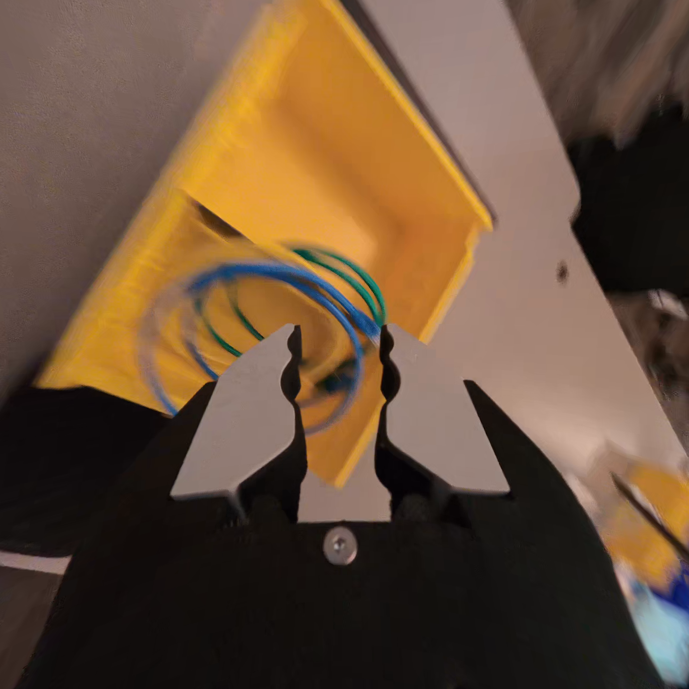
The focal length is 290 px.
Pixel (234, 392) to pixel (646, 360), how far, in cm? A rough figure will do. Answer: 324 cm
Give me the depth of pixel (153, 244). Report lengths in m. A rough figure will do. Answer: 0.17 m
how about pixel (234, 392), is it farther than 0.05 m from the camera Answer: Yes
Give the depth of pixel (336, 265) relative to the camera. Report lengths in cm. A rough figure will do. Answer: 21 cm
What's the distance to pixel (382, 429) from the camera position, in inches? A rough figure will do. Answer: 3 in
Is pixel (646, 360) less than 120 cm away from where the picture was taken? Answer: No
